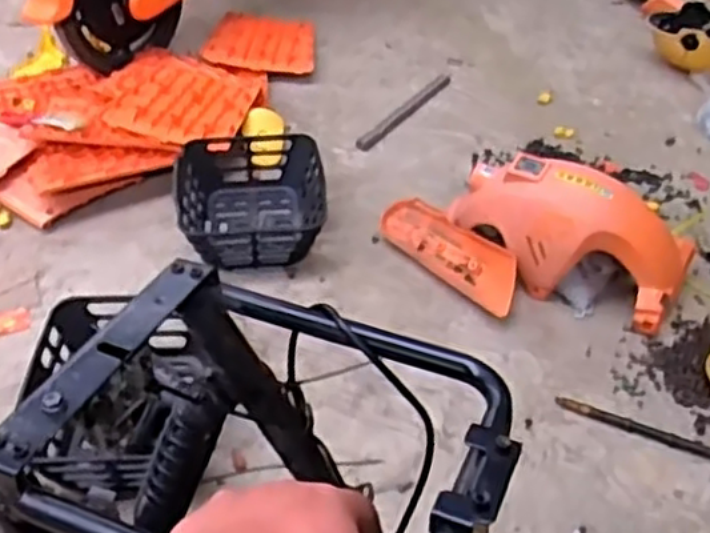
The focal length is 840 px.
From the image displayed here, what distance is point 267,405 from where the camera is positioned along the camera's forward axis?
67.8cm

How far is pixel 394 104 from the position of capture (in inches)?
86.75

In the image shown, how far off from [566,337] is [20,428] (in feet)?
3.90

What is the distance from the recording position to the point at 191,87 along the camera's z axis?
207.8 cm

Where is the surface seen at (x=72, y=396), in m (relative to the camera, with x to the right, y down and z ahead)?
(-0.173, 0.079, 0.519)

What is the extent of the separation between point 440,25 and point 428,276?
1.30 meters

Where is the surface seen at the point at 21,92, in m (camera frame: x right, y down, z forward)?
(-0.863, -0.451, 2.199)

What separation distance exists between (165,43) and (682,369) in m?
1.66

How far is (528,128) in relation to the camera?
6.966 feet

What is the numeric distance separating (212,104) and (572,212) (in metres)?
0.93

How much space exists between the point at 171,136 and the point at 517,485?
1.09m

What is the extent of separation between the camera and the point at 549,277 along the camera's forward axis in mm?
1568

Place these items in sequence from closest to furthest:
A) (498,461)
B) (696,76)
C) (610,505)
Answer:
(498,461), (610,505), (696,76)

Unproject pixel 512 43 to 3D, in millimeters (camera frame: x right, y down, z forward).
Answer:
(484, -687, 2586)

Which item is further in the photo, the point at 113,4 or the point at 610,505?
the point at 113,4

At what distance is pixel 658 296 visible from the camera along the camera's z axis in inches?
59.56

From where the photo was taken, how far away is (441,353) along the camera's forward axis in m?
0.56

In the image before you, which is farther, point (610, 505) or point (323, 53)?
point (323, 53)

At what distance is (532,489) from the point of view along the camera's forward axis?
1260 millimetres

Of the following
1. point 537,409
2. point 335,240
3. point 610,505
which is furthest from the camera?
point 335,240

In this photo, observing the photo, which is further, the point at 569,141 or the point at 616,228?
the point at 569,141

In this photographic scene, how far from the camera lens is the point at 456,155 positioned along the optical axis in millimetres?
1999

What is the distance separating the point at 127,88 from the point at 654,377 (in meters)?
1.36
